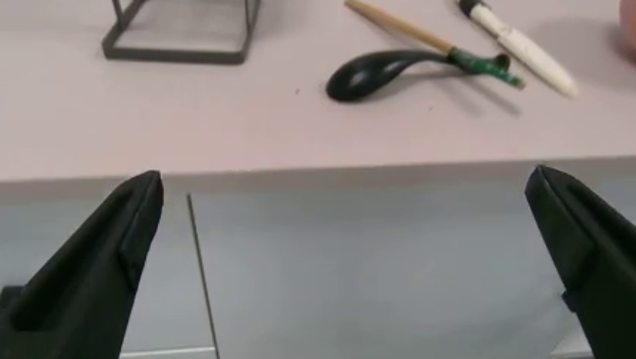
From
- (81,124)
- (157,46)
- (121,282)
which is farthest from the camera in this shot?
(157,46)

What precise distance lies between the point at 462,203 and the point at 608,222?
0.256 metres

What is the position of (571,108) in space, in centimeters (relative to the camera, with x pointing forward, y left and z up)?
(37.9, -19.6, 5.4)

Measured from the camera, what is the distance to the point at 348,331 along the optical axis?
46.7 cm

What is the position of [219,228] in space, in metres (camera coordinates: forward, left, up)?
(0.342, 0.070, -0.035)

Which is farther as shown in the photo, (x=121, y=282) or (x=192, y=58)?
(x=192, y=58)

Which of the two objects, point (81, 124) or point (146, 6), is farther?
point (146, 6)

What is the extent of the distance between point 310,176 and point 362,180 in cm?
3.4

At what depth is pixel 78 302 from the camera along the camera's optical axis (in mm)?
82

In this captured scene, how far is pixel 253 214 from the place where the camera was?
13.22 inches

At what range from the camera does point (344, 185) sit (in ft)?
1.031

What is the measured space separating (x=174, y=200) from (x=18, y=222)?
0.348ft

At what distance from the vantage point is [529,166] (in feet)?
1.080

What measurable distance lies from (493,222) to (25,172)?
329 mm

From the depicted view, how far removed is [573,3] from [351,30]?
0.910 ft

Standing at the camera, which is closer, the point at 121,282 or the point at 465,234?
the point at 121,282

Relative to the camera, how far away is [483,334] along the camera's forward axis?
1.662 feet

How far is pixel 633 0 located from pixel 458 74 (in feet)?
0.526

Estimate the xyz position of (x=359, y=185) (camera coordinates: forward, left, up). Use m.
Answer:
(0.316, -0.027, -0.004)

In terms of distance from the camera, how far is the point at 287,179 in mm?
306

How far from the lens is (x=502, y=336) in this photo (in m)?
0.515

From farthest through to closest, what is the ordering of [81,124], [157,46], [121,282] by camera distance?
[157,46] → [81,124] → [121,282]

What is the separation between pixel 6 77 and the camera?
0.374 metres
